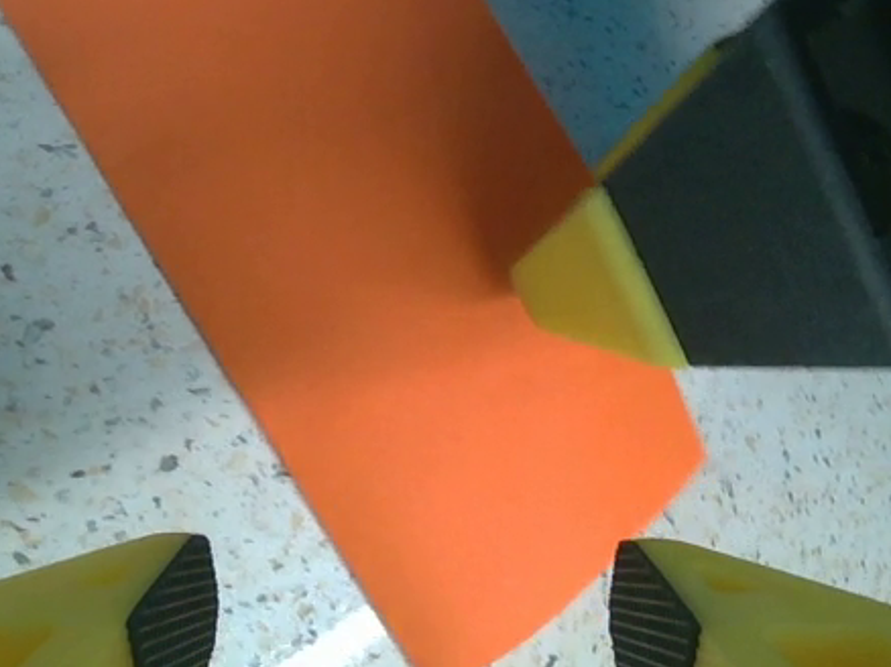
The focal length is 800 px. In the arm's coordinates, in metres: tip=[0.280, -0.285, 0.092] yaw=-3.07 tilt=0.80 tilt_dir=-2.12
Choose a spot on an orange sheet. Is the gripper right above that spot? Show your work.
Orange sheet: at (243, 1)
Spot straight below the gripper: (212, 499)
Offset right in the picture ≈ 0.001 m
Offset up in the picture ≈ 0.109 m
Picture right, in the arm's axes = (cos(yaw), sin(yaw)) = (cos(-3.07), sin(-3.07)) = (-0.997, -0.072)
Picture up, in the arm's axes = (-sin(yaw), cos(yaw)) = (0.072, -0.997)
Move = offset right × picture right + offset up × picture up = 0.001 × (-0.997, -0.072) + 0.109 × (0.072, -0.997) = (0.007, -0.109) m
New position = tip + move = (0.280, -0.285) + (0.007, -0.109) = (0.287, -0.394) m
Distance to move = √(0.007² + (-0.109)²) = 0.109 m
Lined up (within 0.02 m)? 0.109 ≥ 0.02, so no
